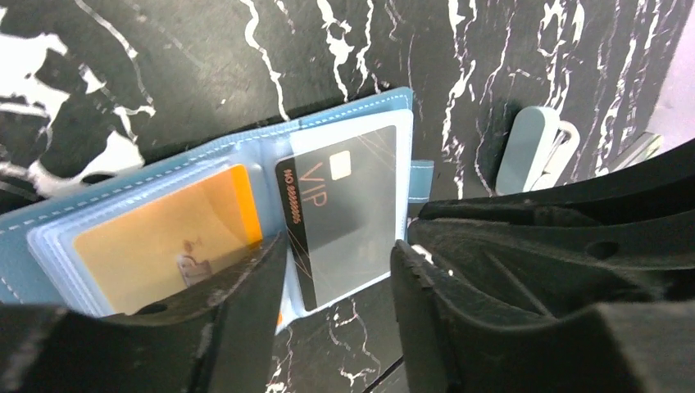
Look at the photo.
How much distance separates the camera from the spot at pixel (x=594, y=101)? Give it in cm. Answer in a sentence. From where the picture was taken, the spot at pixel (x=594, y=101) is about 29.9 cm away.
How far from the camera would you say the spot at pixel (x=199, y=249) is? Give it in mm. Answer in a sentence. The camera is separated from the spot at pixel (x=199, y=249) by 119 mm.
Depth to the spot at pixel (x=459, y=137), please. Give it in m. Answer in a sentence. In camera coordinates, the spot at pixel (x=459, y=137) has a depth of 0.206 m.
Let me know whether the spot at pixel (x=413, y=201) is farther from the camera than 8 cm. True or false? true
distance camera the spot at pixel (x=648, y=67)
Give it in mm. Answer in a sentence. The range from the camera to the spot at pixel (x=648, y=67) is 343 mm.
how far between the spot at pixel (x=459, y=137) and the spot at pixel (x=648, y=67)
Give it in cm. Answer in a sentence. Going straight from the spot at pixel (x=459, y=137) to the spot at pixel (x=648, y=67) covers 28.7 cm.
